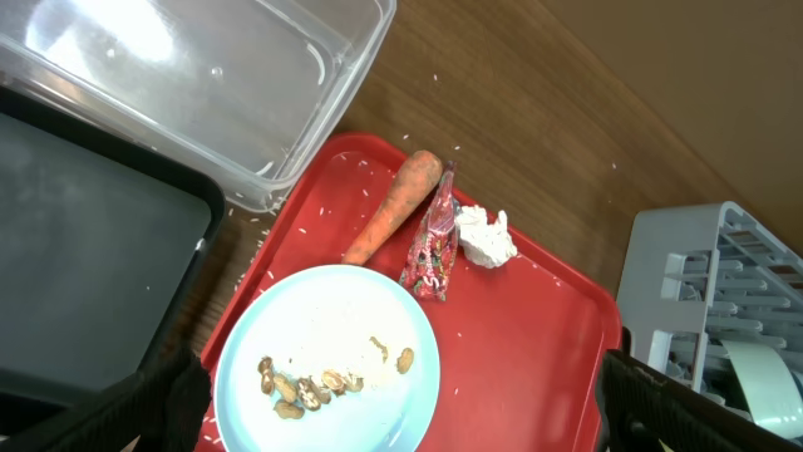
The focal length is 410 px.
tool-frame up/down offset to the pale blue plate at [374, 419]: Down by 9.1 in.
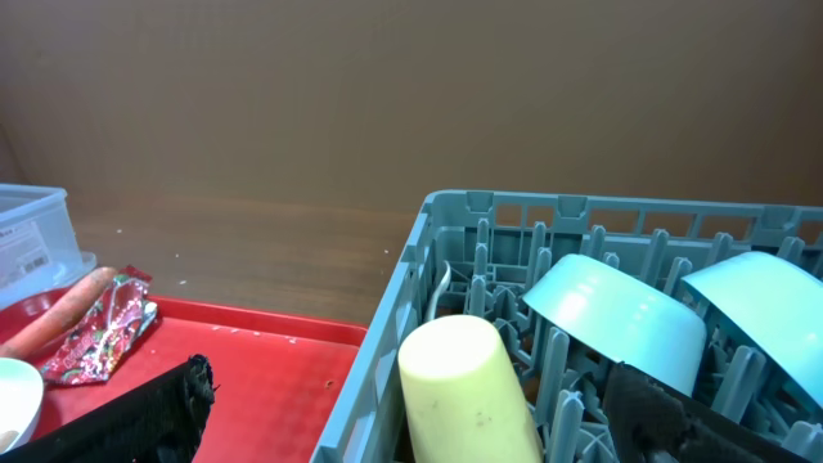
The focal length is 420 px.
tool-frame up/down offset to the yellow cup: Down by 3.7 in.
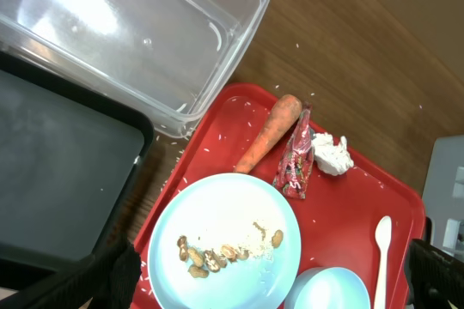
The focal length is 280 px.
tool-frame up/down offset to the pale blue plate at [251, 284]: Down by 8.9 in.
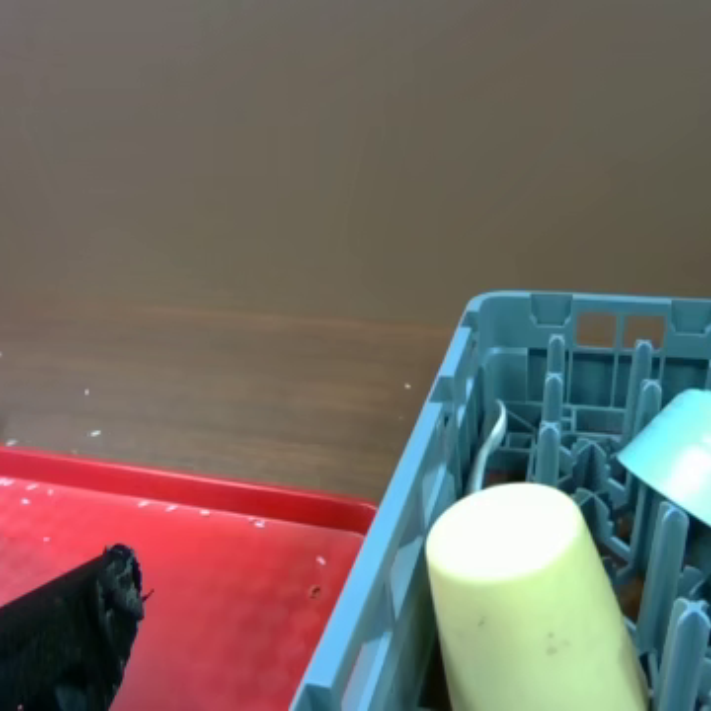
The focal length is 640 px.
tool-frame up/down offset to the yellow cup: Down by 3.7 in.
